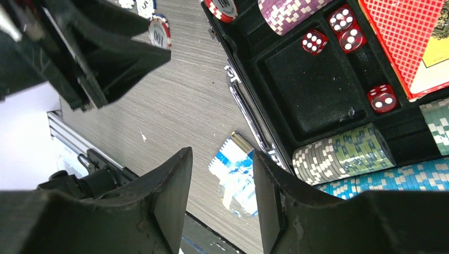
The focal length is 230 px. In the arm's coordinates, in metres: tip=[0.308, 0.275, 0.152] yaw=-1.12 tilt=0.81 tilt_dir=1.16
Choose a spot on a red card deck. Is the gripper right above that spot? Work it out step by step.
Red card deck: at (407, 37)
Going straight down, the gripper lands at: (283, 118)
Error right in the picture ≈ 0.089 m
Error up in the picture ≈ 0.074 m
Picture right, in the arm's axes = (cos(yaw), sin(yaw)) = (cos(-1.12), sin(-1.12)) = (0.436, -0.900)
Picture up, in the arm's axes = (-sin(yaw), cos(yaw)) = (0.900, 0.436)
Move = error right * picture right + error up * picture up = 0.089 * (0.436, -0.900) + 0.074 * (0.900, 0.436) = (0.105, -0.048) m
Target = tip + move = (0.308, 0.275) + (0.105, -0.048) = (0.413, 0.227) m
Length of the move = sqrt(0.105^2 + (-0.048)^2) = 0.115 m
Lined up (within 0.02 m)? 0.115 >= 0.02, so no
